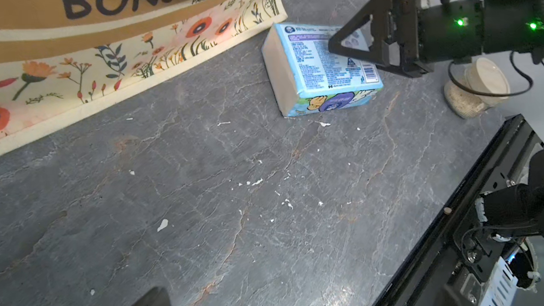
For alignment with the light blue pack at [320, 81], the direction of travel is right.
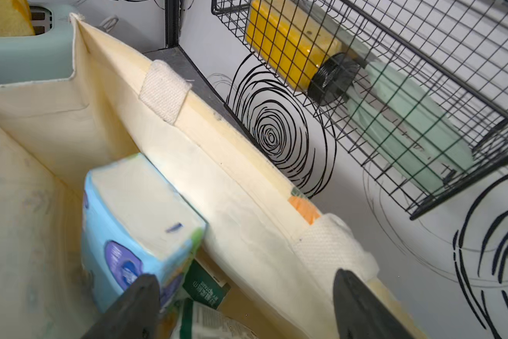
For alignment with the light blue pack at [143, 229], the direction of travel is left.
